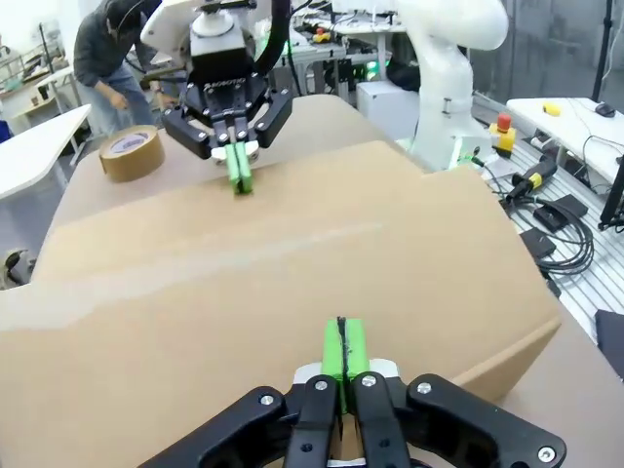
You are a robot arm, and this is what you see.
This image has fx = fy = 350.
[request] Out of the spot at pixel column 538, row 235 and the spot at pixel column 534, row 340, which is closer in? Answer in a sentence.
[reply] The spot at pixel column 534, row 340 is in front.
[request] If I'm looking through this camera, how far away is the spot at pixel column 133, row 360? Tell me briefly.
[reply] Roughly 17.1 cm from the viewpoint.
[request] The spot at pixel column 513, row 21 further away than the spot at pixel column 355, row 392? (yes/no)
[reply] yes
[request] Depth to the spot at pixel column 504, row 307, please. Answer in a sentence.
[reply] The depth is 18.2 cm.
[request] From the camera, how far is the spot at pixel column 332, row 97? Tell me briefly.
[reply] Close to 74.7 cm.
